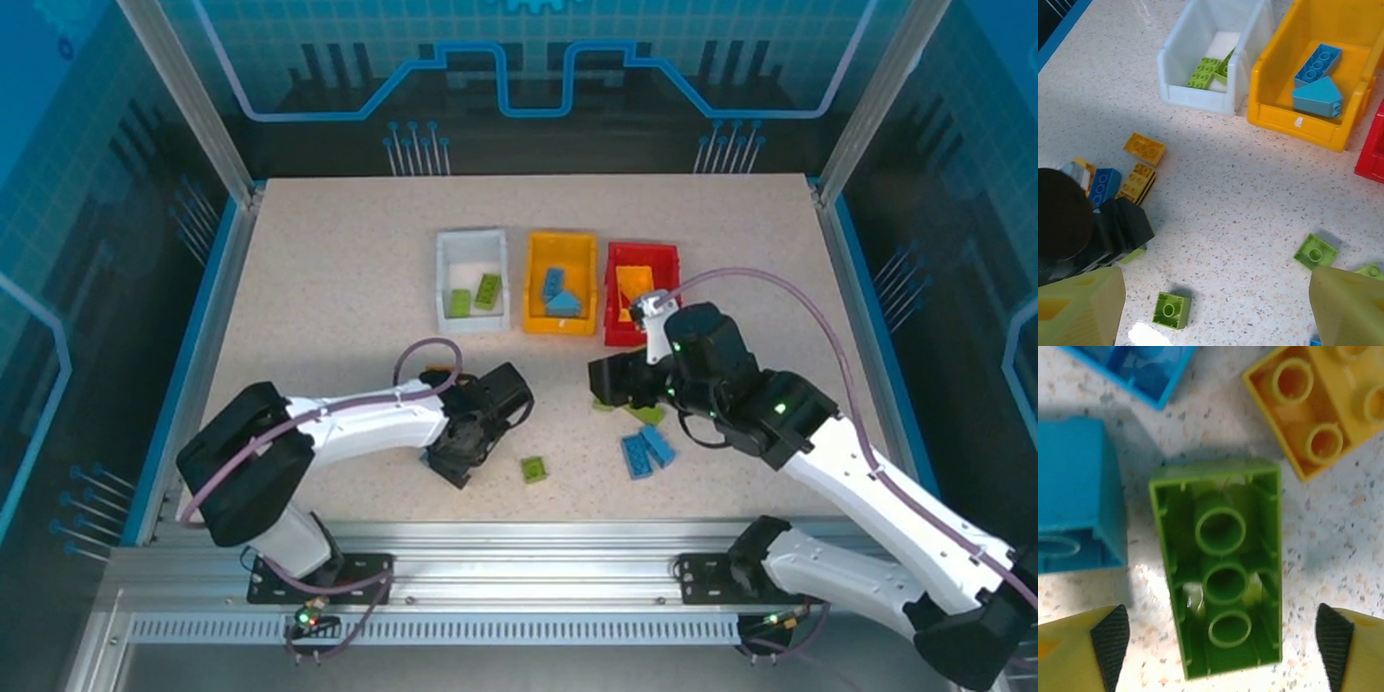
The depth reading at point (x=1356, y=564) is 11 cm.
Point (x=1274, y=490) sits 7 cm from the camera.
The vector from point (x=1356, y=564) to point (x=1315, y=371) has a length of 7 cm.
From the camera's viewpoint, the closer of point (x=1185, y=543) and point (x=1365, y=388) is point (x=1365, y=388).
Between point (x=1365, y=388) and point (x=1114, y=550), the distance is 7 cm.
